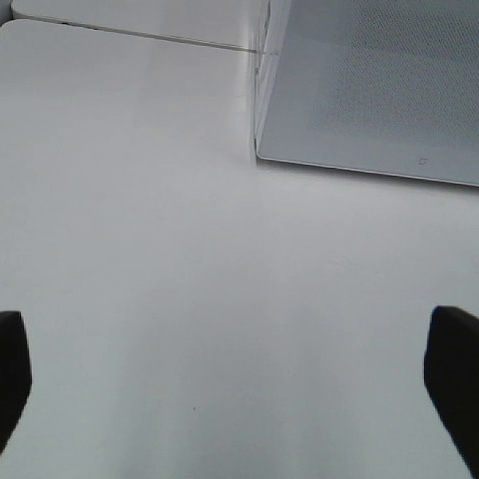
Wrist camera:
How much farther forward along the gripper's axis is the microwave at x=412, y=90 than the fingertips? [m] 0.337 meters.
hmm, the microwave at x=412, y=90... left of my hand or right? Right.
